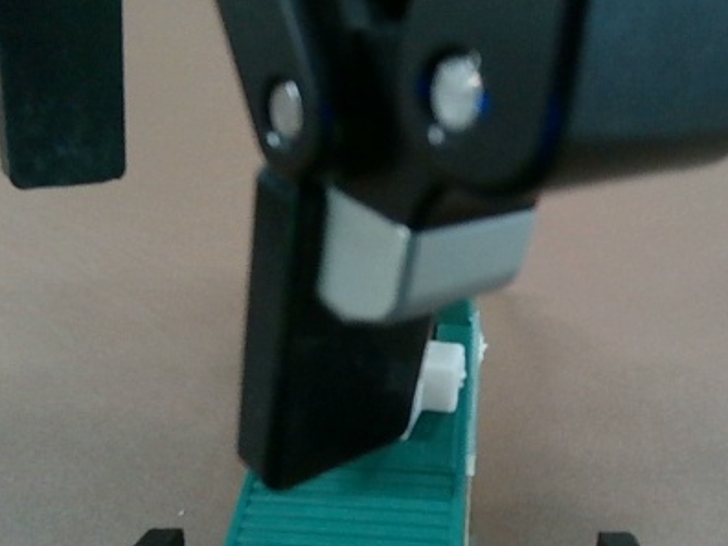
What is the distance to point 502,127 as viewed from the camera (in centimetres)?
6.2

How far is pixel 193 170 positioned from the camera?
294 mm

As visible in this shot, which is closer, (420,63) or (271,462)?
(420,63)

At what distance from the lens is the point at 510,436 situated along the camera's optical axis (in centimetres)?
17.6

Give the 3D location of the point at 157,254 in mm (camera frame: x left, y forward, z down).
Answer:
(70, 250, -6)

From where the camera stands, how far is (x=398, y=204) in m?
0.08

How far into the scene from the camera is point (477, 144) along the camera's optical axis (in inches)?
2.53

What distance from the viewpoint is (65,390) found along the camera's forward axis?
0.20 metres

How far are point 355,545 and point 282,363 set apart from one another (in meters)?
0.05

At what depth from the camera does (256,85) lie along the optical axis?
8.3cm

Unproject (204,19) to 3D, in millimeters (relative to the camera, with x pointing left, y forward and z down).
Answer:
(91, 432, -147)

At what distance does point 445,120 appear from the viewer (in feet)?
0.22

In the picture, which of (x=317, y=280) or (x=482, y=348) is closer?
(x=317, y=280)

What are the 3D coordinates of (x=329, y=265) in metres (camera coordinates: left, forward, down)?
(0.004, 0.088, -0.001)

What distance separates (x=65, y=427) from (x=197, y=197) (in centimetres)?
11.1

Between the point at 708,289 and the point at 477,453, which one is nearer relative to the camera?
the point at 477,453

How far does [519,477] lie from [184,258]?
0.14 metres

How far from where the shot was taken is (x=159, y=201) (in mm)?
277

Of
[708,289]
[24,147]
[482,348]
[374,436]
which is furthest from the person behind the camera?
[708,289]

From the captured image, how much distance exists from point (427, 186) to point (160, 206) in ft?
0.71

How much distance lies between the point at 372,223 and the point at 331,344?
0.02 m

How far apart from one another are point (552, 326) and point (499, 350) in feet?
0.06

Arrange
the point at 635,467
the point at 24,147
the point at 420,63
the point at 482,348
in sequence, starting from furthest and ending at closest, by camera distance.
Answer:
the point at 482,348 > the point at 635,467 > the point at 24,147 > the point at 420,63
